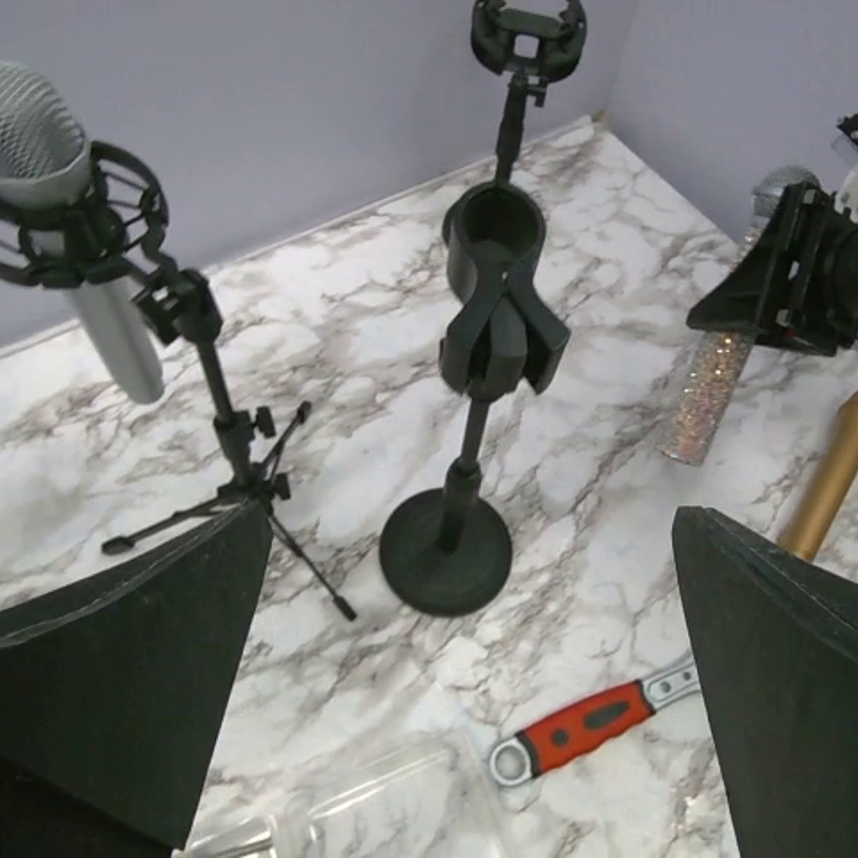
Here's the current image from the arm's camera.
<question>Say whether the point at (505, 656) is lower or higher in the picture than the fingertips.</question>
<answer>Lower</answer>
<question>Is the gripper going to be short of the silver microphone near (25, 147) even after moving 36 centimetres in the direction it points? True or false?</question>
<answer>False</answer>
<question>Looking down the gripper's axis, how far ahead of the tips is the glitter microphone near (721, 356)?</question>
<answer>30.2 centimetres</answer>
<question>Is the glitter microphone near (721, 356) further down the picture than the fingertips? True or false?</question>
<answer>False</answer>
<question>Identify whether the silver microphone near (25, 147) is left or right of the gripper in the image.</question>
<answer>Left</answer>
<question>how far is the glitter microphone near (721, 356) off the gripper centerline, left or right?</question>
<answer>Right by 16.9 centimetres</answer>
